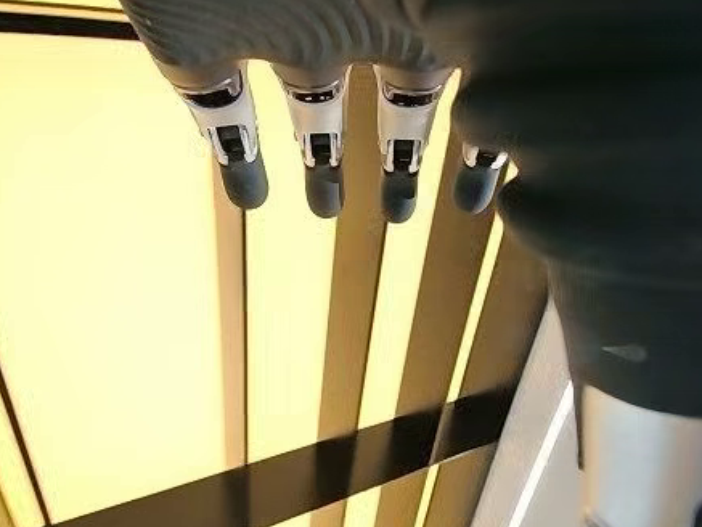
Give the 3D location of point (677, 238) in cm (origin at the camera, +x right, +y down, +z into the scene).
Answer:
(3.4, -0.2, 5.3)

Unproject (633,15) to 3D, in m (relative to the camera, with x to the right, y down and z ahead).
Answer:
(0.026, -0.023, 0.050)

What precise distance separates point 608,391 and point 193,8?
81 millimetres

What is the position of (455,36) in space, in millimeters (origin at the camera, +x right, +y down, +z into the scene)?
(12, -27, 63)

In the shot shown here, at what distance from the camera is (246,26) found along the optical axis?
8.5 cm

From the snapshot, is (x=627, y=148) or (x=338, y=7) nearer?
(x=627, y=148)

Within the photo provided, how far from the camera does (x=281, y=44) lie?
9.0 centimetres

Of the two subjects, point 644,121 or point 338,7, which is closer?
point 644,121

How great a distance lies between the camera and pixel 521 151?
2.46 inches

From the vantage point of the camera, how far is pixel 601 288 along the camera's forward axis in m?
0.060

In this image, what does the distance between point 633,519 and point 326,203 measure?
13.3 cm

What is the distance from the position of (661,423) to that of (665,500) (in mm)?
13

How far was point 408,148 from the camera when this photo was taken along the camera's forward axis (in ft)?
0.543

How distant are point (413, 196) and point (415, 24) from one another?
0.112m

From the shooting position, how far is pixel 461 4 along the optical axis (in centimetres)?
5.9

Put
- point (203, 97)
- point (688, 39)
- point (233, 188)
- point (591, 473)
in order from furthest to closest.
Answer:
point (233, 188), point (203, 97), point (591, 473), point (688, 39)

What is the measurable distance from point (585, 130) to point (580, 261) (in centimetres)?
1.5

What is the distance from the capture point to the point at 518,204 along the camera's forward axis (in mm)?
66

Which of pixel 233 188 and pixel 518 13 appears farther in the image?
pixel 233 188

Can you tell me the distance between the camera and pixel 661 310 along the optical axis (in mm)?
57

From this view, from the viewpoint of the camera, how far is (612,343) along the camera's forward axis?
6.2 cm

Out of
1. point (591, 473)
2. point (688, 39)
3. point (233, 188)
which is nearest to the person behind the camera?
point (688, 39)
